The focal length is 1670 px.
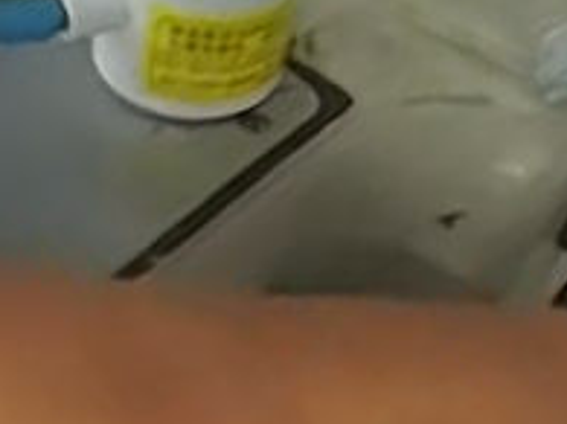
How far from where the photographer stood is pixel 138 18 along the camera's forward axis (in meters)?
0.287

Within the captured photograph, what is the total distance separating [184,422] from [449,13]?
0.524 feet

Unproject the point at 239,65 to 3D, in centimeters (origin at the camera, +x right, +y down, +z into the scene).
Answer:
(-0.8, -2.6, 29.5)

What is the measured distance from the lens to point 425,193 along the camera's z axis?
32.5 cm

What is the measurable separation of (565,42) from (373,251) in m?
0.053

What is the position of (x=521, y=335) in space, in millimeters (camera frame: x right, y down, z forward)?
(30, 15, 210)

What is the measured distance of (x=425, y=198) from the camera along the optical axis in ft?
1.066

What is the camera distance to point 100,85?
0.301 m

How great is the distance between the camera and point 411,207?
326 mm

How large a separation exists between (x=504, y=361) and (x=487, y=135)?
0.405 feet

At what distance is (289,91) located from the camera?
1.020 feet

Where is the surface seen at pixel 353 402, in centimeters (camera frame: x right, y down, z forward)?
(0.8, 2.2, 19.4)

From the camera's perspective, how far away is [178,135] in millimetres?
299

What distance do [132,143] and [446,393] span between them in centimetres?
11.4

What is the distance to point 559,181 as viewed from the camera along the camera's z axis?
0.328m

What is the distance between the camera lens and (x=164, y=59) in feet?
0.952
